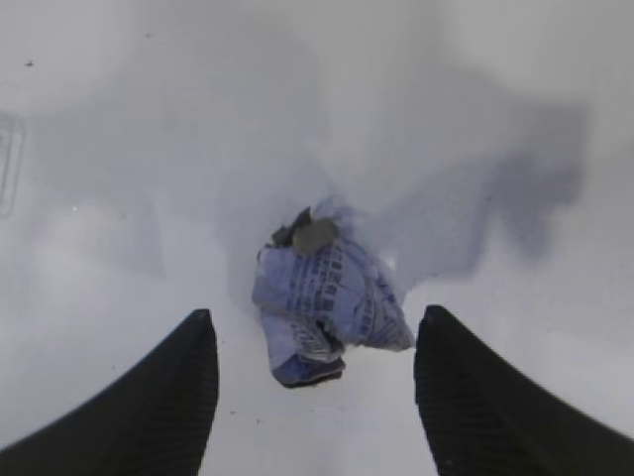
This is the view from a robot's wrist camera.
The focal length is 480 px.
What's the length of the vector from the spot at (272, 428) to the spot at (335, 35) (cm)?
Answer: Roughly 12.2 cm
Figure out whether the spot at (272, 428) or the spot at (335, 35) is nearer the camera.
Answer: The spot at (335, 35)
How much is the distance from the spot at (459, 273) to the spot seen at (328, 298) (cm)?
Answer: Roughly 4.6 cm
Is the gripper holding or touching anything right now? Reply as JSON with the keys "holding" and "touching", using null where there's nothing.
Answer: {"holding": null, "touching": null}
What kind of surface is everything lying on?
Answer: A plain, pale surface with small dark specks
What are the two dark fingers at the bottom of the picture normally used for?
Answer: They are used to grasp and pick up objects.
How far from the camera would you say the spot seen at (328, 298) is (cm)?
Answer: Roughly 12.2 cm
